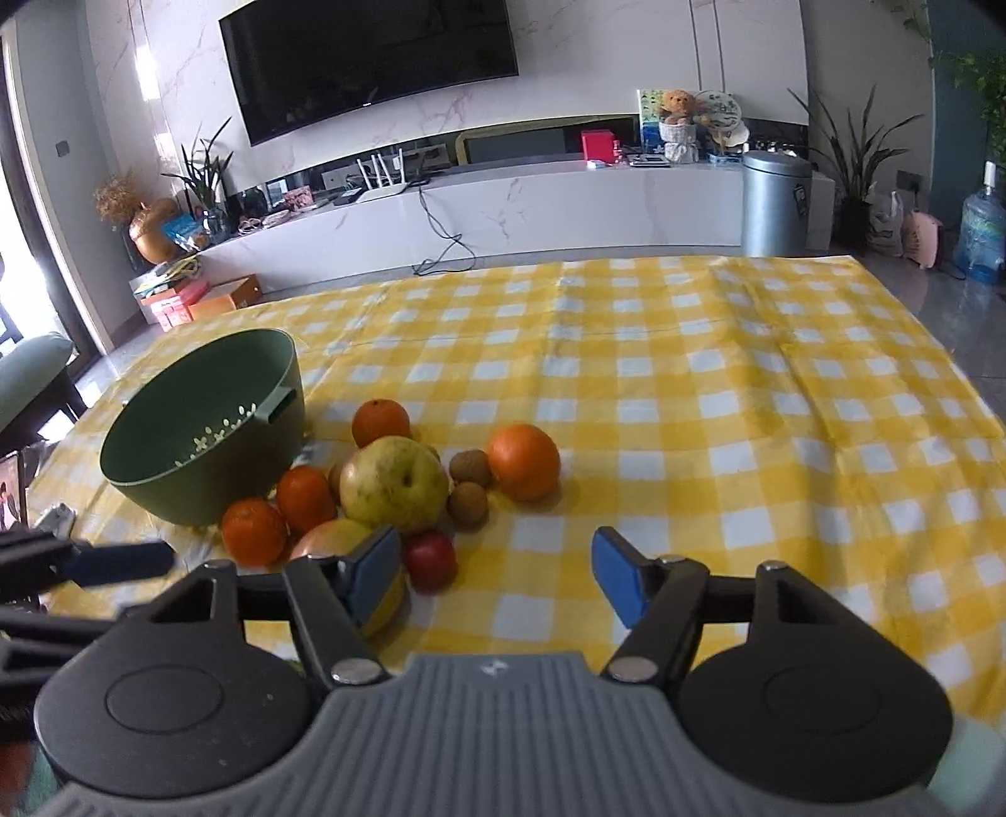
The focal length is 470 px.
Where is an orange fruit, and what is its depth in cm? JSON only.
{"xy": [522, 455], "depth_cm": 28.4}
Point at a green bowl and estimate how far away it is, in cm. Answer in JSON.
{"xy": [243, 370], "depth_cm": 40.7}
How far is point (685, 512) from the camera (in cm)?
26.9
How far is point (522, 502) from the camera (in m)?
0.300
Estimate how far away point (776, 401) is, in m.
0.318
